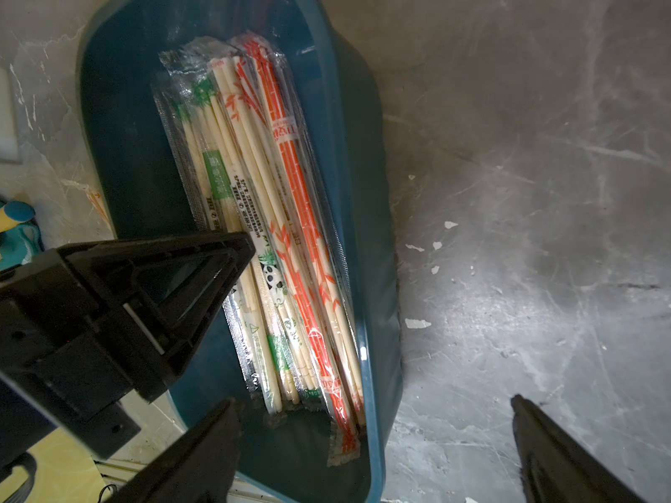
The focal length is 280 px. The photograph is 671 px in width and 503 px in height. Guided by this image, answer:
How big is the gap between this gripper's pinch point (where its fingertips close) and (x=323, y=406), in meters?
0.12

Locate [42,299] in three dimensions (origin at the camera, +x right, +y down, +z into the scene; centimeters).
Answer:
(-11.3, 1.8, 12.3)

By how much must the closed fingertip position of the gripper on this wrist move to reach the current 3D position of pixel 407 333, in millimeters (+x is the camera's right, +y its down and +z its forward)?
(35, -3, 80)

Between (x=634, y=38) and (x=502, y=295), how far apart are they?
0.11 m

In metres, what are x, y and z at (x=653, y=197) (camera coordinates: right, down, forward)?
(0.128, -0.020, 0.100)

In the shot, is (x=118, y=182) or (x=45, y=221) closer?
(x=118, y=182)

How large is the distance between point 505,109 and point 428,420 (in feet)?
0.58

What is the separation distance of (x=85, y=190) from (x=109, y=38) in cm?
25.0

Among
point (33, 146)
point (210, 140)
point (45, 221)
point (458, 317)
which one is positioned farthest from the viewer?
point (45, 221)

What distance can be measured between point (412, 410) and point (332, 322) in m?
0.08

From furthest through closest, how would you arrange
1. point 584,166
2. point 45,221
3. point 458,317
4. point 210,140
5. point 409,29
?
point 45,221 → point 210,140 → point 458,317 → point 409,29 → point 584,166

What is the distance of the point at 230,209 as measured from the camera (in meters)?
0.19

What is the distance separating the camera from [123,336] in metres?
0.13

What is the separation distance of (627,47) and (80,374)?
0.24m

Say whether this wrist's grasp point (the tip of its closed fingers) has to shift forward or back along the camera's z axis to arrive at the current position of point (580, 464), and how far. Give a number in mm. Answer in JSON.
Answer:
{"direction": "back", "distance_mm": 39}

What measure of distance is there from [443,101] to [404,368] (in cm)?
14.8

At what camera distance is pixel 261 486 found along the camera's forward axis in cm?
17.8

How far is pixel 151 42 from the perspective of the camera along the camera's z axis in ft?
0.51

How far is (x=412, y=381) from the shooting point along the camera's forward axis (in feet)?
0.60

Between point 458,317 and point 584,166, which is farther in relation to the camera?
point 458,317

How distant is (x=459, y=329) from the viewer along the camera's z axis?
0.16 metres

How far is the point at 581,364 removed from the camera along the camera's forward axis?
5.03 inches

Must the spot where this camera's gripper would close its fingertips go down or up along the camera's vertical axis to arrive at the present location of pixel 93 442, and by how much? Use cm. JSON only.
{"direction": "down", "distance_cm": 2.1}

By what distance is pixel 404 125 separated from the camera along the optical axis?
144mm

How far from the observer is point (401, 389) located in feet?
0.59

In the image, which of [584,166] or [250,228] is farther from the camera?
[250,228]

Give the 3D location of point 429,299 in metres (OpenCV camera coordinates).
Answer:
(0.056, 0.027, 0.161)
